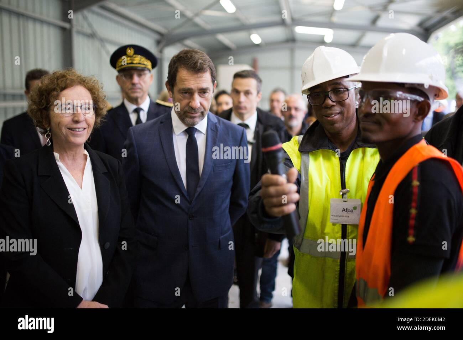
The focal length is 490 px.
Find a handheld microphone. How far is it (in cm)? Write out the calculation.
Position in the image: (279, 169)
Edge pixels: (268, 131), (293, 236)
Span in the image = sqrt((293 - 268)^2 + (236 - 131)^2) = 108 px
Real span: about 25.2 cm
Distance = focal length * real span / span in the image = 490 * 25.2 / 108 = 114.3 cm
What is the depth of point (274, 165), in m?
1.15
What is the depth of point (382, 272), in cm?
111.3
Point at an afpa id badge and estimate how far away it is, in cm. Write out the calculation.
Position in the image: (345, 211)
Edge pixels: (329, 209), (359, 212)
Span in the image = sqrt((359 - 329)^2 + (212 - 209)^2) = 30 px
Real span: about 8.6 cm
Distance = focal length * real span / span in the image = 490 * 8.6 / 30 = 140.5 cm
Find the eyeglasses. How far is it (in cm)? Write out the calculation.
Position in the image: (384, 96)
Edge pixels: (358, 96), (424, 98)
Span in the image = sqrt((424 - 358)^2 + (98 - 96)^2) = 66 px
Real span: about 15.2 cm
Distance = focal length * real span / span in the image = 490 * 15.2 / 66 = 112.8 cm
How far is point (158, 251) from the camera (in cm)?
173.6
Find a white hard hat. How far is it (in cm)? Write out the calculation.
Position in the image: (405, 65)
Edge pixels: (365, 55), (444, 75)
Span in the image = sqrt((444 - 365)^2 + (75 - 55)^2) = 81 px
Real span: about 18.9 cm
Distance = focal length * real span / span in the image = 490 * 18.9 / 81 = 114.3 cm
